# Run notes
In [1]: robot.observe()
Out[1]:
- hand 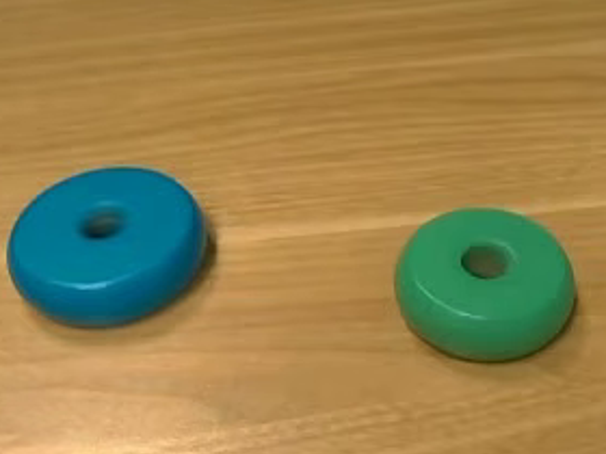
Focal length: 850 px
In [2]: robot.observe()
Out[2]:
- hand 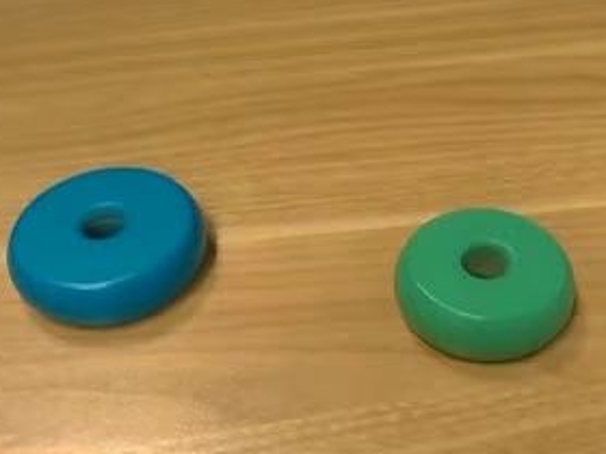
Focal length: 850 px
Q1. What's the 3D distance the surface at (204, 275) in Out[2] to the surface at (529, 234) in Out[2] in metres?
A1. 0.112

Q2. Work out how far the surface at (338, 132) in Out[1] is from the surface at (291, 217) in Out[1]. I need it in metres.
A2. 0.056

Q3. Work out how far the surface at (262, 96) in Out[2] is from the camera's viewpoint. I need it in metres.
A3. 0.380

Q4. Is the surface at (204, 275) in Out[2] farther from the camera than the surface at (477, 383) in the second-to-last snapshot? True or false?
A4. true

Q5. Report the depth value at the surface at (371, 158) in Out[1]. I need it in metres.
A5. 0.341

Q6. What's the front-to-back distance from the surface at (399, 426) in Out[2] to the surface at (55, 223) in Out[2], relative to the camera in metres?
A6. 0.048

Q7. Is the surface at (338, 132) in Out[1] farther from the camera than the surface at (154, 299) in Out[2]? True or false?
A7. true

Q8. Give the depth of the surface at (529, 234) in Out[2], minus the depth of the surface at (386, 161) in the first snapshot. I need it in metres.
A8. -0.065

